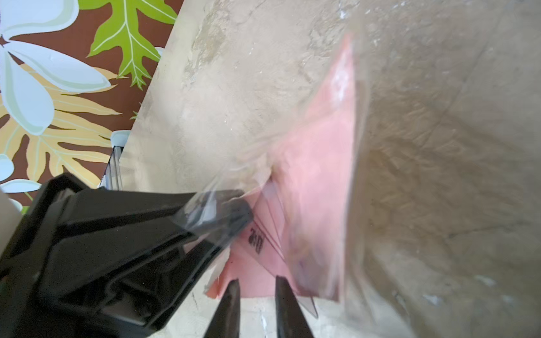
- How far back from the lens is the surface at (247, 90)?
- 8.0 inches
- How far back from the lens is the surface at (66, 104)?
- 14.9 inches
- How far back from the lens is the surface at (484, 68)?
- 4.0 inches
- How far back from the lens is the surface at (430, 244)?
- 4.0 inches
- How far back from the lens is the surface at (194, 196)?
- 4.0 inches
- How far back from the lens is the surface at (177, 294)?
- 4.2 inches
